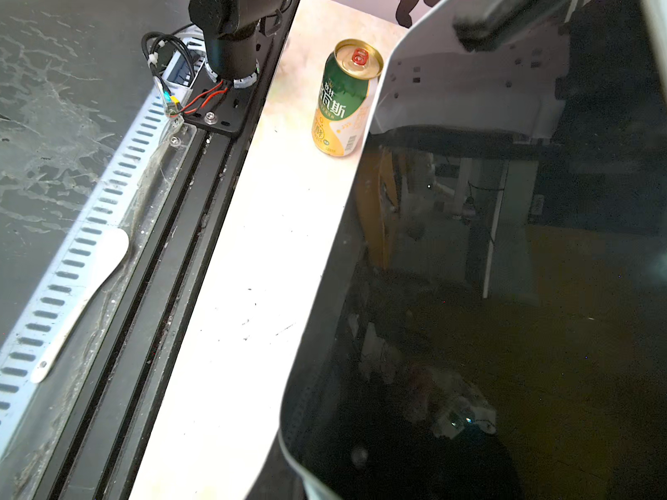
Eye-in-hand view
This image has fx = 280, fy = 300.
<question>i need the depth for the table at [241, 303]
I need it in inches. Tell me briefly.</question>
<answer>Roughly 11.3 inches.</answer>
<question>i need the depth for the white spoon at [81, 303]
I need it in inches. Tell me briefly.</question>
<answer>Roughly 9.7 inches.</answer>
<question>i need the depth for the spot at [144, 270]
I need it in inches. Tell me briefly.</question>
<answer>Roughly 10.8 inches.</answer>
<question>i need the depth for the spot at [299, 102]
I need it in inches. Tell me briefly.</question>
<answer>Roughly 15.5 inches.</answer>
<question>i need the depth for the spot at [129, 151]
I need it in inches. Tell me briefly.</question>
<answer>Roughly 12.0 inches.</answer>
